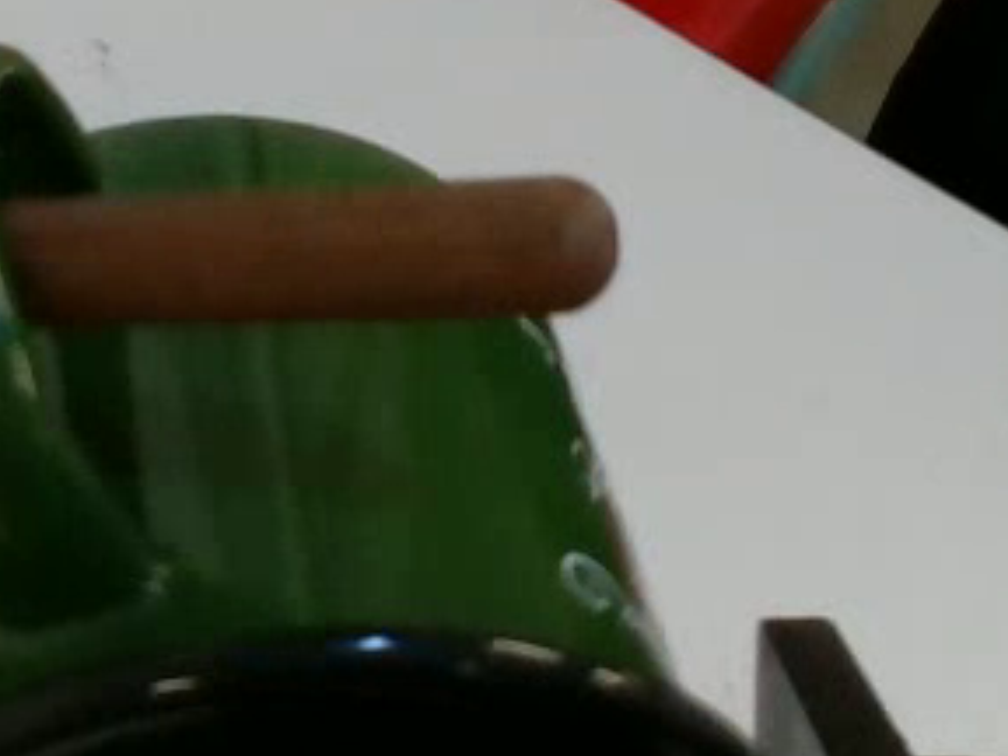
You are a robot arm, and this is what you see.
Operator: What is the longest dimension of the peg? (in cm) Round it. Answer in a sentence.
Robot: The overall length of the peg works out to 4 cm.
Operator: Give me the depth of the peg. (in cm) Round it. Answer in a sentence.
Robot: Seen from the camera, the peg lies at a depth of 14 cm.
